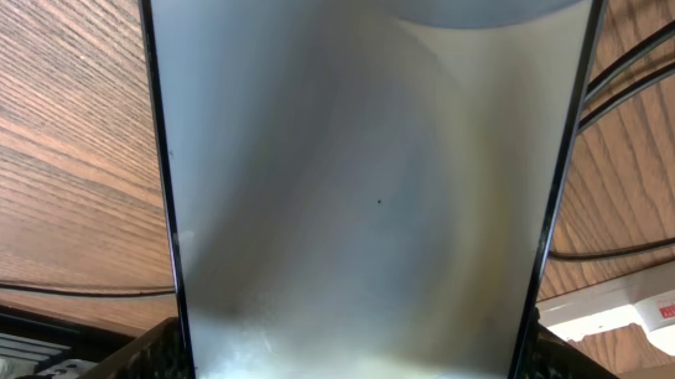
Q1. Looking at this photo, is pixel (576, 229) or pixel (395, 66) farther from where the picture was taken?
A1. pixel (576, 229)

Q2. How far off is pixel (550, 261) from whoever took this picture? Answer in cm.
A2. 29.5 centimeters

Q3. Is pixel (476, 72) less than 4.5 centimeters out from the lens? Yes or no?
A3. no

Q4. Measure the straight-line distance from pixel (172, 99) to pixel (476, 72). Answer in cm.
A4. 5.2 centimeters

Q5. How do pixel (172, 99) and pixel (133, 178) compare, which is closer to the camera?
A5. pixel (172, 99)

Q6. Depth reading at pixel (576, 203)? Answer in cm.
A6. 23.7 centimeters

Q7. How far is it from pixel (133, 178) over to pixel (576, 229)? Answer in cm.
A7. 27.0 centimeters

